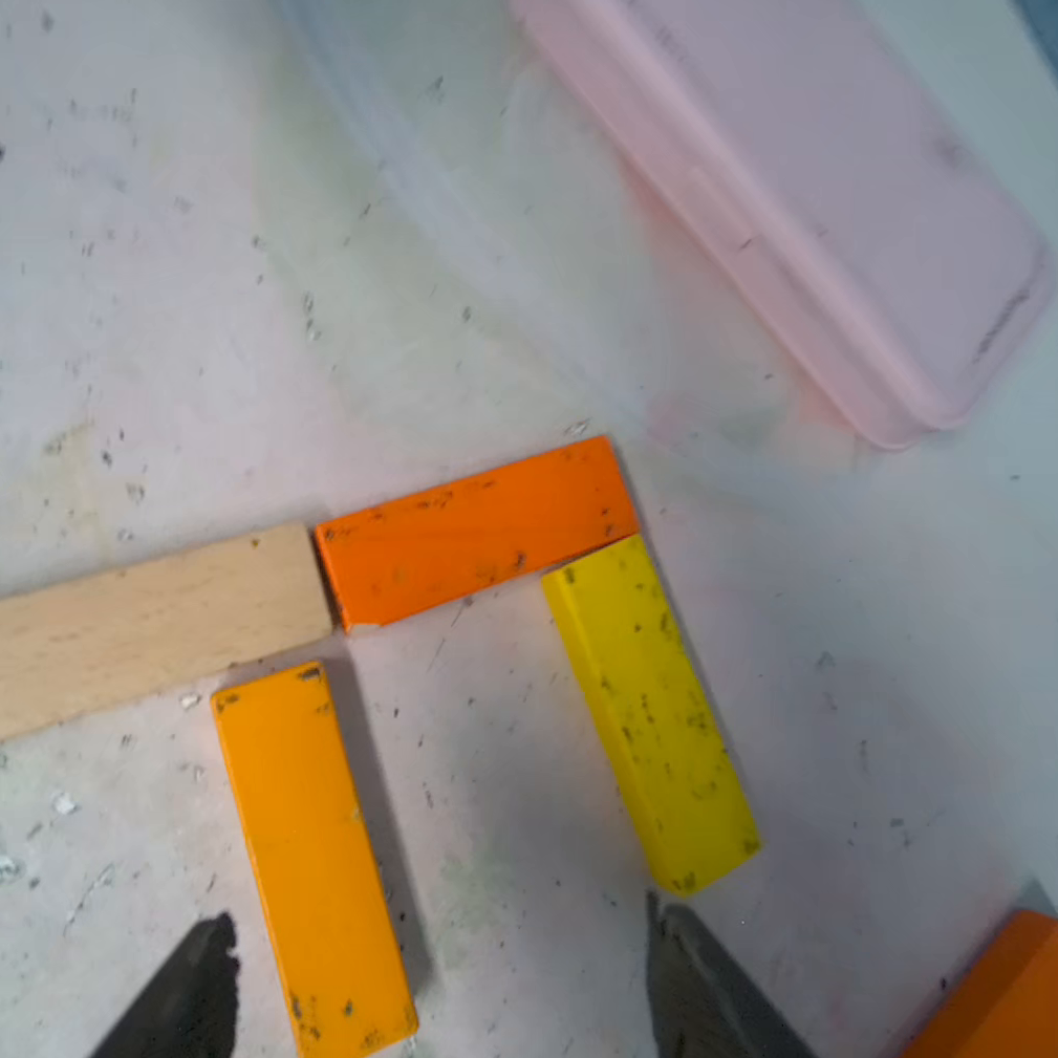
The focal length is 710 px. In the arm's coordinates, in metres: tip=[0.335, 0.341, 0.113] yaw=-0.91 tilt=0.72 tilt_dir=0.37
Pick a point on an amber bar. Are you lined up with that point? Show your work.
Amber bar: at (317, 865)
Going straight down, the gripper lands at: (349, 836)
Error right in the image ≈ -0.008 m
Error up in the image ≈ -0.007 m
Image right, in the arm's axes = (cos(yaw), sin(yaw)) = (cos(-0.91), sin(-0.91)) = (0.614, -0.790)
Image up, in the arm's axes = (-sin(yaw), cos(yaw)) = (0.790, 0.614)
Move = error right × image right + error up × image up = -0.008 × (0.614, -0.790) + (-0.007) × (0.790, 0.614) = (-0.010, 0.002) m
Goal = tip + move = (0.335, 0.341) + (-0.010, 0.002) = (0.325, 0.343) m
Length of the move = √((-0.010)² + 0.002²) = 0.010 m
Lined up (within 0.02 m)? 0.010 < 0.02, so yes
